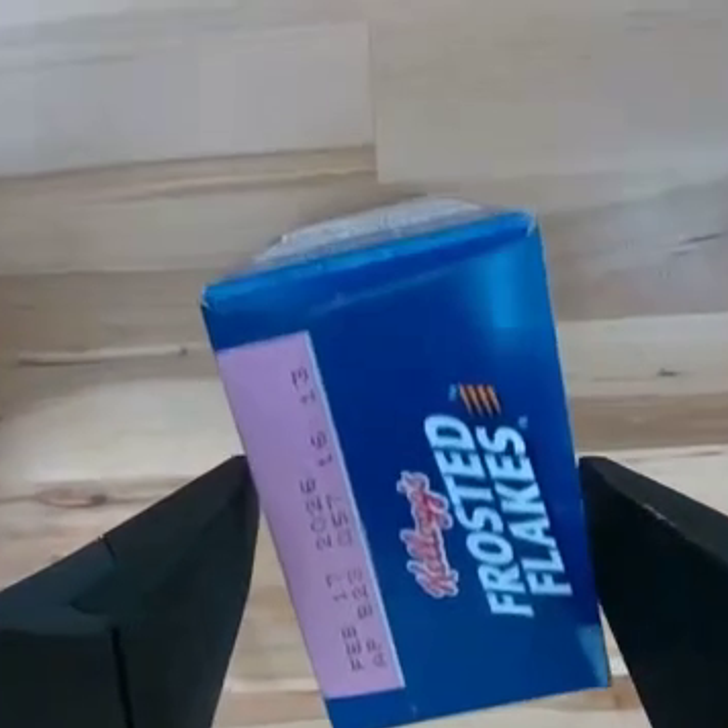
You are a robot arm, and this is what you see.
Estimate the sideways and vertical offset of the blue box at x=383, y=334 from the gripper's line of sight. Left: 0.8 cm; up: 3.1 cm.
